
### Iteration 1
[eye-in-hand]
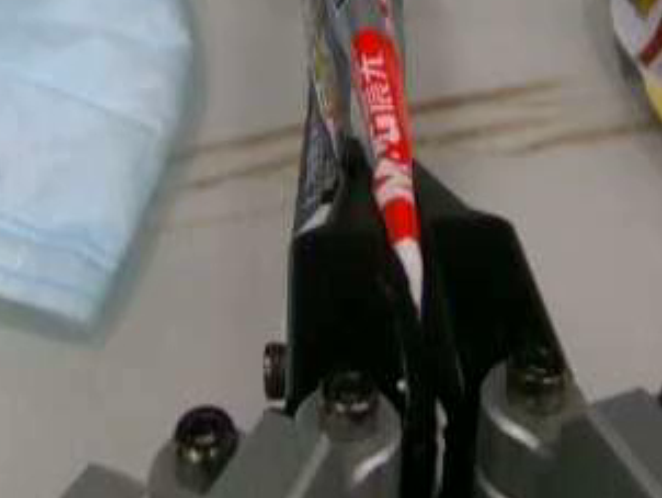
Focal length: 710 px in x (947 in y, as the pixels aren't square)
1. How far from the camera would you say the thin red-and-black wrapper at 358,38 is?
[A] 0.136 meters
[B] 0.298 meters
[A]
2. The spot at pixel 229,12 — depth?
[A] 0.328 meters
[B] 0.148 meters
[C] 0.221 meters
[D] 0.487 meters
[C]

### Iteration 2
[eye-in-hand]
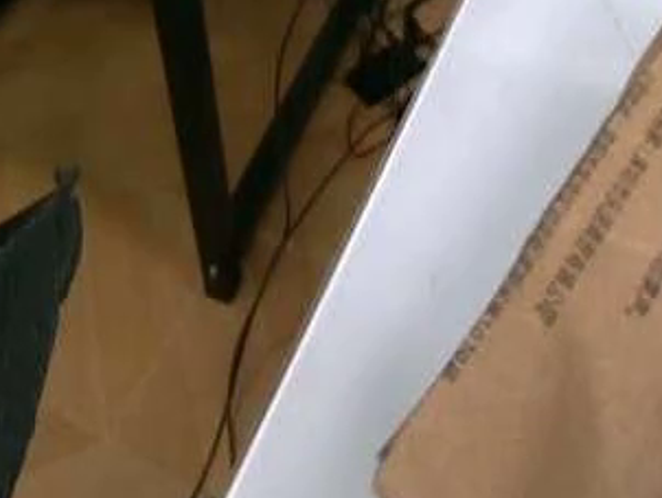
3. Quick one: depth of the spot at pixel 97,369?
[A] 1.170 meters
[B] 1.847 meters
[A]
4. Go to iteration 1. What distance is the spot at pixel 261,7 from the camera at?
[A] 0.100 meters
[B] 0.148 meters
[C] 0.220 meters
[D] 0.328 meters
[C]
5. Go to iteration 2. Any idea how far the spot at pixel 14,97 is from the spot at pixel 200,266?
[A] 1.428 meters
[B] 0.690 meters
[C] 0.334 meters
[B]
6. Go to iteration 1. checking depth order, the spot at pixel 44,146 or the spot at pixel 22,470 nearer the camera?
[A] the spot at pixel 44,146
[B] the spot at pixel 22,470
[B]
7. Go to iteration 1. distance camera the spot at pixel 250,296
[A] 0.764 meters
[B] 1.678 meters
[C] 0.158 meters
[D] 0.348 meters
[C]
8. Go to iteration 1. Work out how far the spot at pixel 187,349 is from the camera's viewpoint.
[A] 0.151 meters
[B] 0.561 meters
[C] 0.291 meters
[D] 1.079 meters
[A]
